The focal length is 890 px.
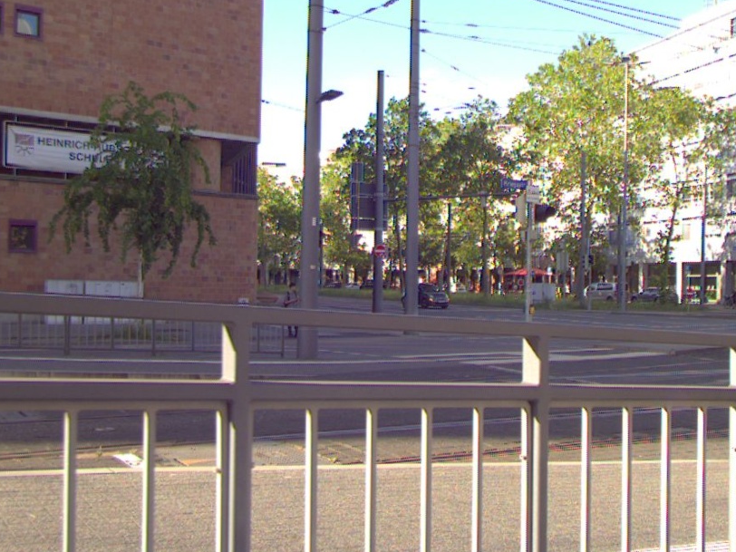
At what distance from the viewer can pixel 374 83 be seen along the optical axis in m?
44.1

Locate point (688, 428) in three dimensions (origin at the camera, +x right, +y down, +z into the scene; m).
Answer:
(3.07, 1.40, 8.61)

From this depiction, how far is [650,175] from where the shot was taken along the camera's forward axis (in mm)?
62411

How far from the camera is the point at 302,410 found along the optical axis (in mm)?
9174

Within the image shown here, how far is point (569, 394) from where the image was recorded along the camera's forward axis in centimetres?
1079

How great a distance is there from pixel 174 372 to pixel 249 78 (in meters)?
22.6

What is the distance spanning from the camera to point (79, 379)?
1120 cm

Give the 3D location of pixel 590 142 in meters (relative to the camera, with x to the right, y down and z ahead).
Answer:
(15.58, -9.00, 62.65)

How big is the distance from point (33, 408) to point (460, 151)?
52.5 m

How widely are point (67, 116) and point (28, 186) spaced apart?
2.82 metres

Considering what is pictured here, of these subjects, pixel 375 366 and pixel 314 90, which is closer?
pixel 375 366

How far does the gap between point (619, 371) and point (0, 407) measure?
29.7 feet

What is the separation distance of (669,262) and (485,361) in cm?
6363

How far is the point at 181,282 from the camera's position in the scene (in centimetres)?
3146

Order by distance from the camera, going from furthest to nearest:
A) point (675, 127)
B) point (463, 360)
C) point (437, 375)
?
point (675, 127), point (463, 360), point (437, 375)

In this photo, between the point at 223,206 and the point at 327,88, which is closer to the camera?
the point at 327,88

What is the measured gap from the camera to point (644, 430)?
850 cm

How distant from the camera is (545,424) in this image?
8468 millimetres

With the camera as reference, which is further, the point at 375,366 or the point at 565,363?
the point at 565,363

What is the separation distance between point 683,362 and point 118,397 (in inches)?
399

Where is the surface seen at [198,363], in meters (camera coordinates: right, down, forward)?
(-2.41, 1.19, 12.62)

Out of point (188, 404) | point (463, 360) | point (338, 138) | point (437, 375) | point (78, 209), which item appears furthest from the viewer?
point (338, 138)

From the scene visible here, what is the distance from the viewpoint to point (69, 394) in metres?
9.85
